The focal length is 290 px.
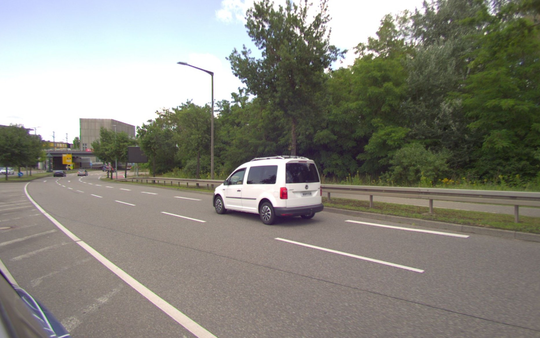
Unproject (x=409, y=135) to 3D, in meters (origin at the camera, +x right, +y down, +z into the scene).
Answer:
(9.10, -2.14, 18.86)

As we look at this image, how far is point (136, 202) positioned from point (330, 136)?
1345 centimetres

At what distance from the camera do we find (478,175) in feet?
52.1

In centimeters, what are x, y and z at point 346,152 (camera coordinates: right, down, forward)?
(608, -128, 2291)

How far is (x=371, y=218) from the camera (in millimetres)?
8801

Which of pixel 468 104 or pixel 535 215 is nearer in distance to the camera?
pixel 535 215

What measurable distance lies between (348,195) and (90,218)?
340 inches

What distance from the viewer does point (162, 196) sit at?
1978cm

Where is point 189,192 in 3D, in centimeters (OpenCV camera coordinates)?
(-609, 172, 2164)

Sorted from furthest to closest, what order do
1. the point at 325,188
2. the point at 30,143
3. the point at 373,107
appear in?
the point at 30,143, the point at 373,107, the point at 325,188

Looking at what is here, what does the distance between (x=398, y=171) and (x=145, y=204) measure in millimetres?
13533

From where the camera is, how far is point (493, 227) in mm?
6514

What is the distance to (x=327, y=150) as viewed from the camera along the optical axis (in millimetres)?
24308

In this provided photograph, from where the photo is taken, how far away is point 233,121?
3623 cm

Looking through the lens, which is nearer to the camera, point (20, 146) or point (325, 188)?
point (325, 188)

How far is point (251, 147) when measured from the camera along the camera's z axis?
975 inches

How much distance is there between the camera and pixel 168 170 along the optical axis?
2340 inches

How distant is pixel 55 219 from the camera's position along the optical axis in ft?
31.4

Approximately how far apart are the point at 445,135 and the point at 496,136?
10.1 ft

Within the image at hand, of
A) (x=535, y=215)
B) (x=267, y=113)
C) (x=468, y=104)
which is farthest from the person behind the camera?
(x=267, y=113)

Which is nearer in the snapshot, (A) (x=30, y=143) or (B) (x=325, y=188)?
(B) (x=325, y=188)

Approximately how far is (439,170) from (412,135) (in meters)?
2.99

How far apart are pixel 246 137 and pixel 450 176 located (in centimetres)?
1513
